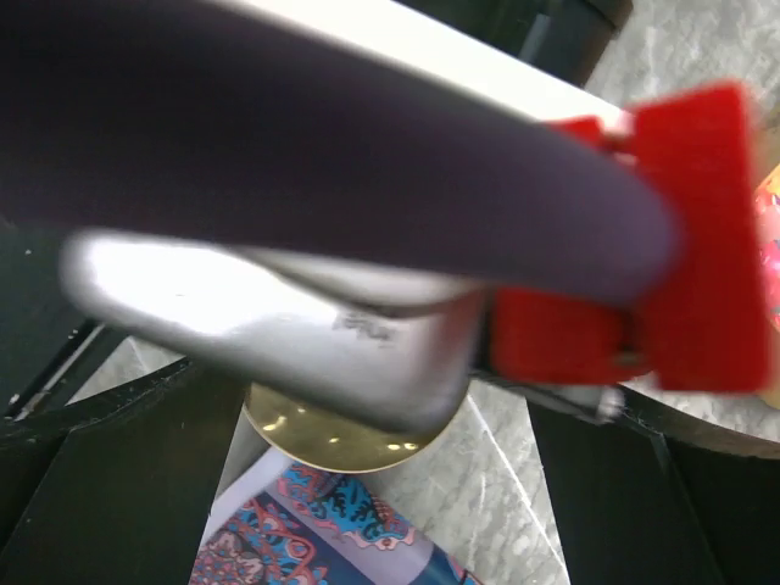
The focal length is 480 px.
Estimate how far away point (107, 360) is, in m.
0.214
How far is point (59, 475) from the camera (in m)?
0.070
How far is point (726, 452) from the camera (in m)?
0.062
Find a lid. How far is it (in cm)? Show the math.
Location: (330, 440)
Edge pixels: (248, 418), (416, 453)
Size in pixels = √((416 − 248)² + (453 − 418)²) = 172 px
Actual size ≈ 5.6 cm
Depth = focal length × actual size ÷ size in pixels = 480 × 5.6 ÷ 172 = 15.6 cm
